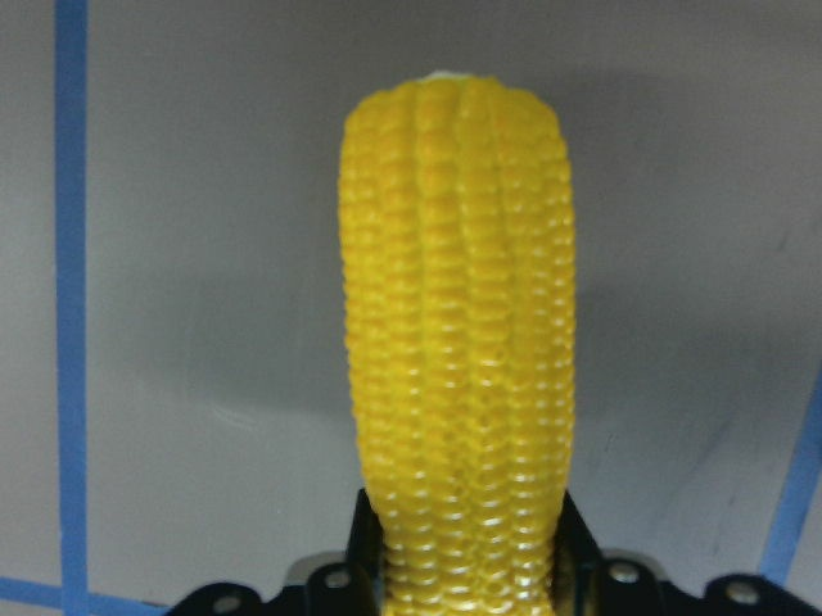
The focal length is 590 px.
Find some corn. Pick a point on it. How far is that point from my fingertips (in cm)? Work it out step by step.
Where the fingertips would meet: pixel (460, 523), depth ≈ 16.0 cm
Corn: pixel (457, 212), depth ≈ 10.7 cm
Forward = object depth - fingertip depth = 10.7 - 16.0 = -5.3 cm
Right of the fingertips ≈ -0.4 cm
Down from the fingertips ≈ -7.5 cm
Distance = √(forward² + right² + down²) = √((-5.3)² + (-0.4)² + (-7.5)²) = 9.2 cm
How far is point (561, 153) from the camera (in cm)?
11.4
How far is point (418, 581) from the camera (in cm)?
12.2
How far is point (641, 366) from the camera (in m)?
0.182
